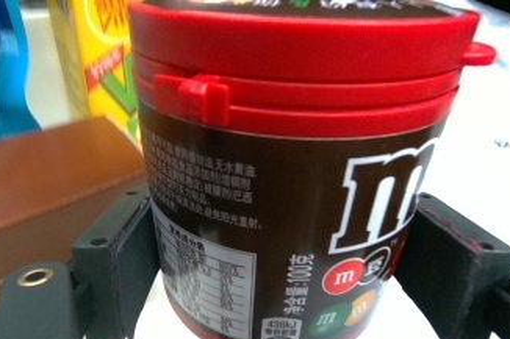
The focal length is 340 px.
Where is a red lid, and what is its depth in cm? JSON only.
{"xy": [301, 41], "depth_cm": 4.2}
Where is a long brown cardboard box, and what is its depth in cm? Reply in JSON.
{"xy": [8, 197], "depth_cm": 11.8}
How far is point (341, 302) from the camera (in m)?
0.069
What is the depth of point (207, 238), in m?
0.063
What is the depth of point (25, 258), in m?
0.122
